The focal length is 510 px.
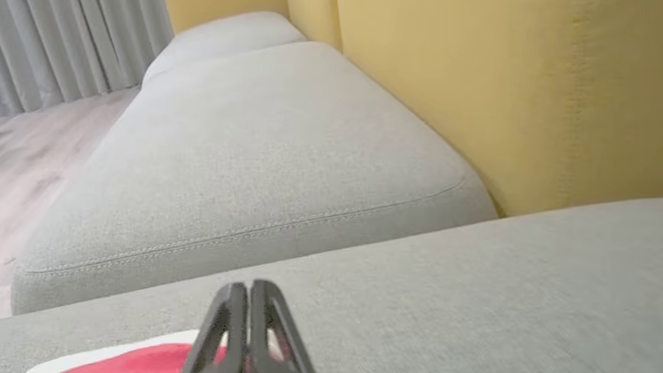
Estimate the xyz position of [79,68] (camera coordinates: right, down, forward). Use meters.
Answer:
(-1.687, -0.804, 3.322)

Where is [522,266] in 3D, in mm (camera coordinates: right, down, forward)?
(118, 51, 339)

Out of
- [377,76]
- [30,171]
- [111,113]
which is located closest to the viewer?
[377,76]

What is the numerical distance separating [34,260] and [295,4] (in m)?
1.852

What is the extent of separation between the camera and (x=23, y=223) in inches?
58.70

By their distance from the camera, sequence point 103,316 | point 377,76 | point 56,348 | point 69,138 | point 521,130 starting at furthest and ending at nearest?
point 69,138 → point 377,76 → point 521,130 → point 103,316 → point 56,348

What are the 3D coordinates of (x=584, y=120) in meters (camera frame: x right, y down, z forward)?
(0.221, -0.056, 0.504)

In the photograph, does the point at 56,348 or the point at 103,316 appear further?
the point at 103,316

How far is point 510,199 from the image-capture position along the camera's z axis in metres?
0.591

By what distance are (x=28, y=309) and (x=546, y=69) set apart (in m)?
0.567

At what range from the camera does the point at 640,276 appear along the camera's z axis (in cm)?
31.6

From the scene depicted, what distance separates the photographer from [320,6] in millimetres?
1622

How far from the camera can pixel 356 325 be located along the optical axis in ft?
0.949

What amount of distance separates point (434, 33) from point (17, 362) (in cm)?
64.3

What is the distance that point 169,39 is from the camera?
3.374 m

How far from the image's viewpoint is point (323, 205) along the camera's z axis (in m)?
0.536

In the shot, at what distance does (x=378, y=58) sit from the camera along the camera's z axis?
1.080m

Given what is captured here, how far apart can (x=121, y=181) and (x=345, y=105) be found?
1.138 ft

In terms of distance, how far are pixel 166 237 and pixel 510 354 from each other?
0.371 metres

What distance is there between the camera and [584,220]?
0.403 m

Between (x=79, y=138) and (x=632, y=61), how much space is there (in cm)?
241.3

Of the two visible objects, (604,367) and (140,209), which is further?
(140,209)

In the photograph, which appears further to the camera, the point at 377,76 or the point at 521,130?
the point at 377,76
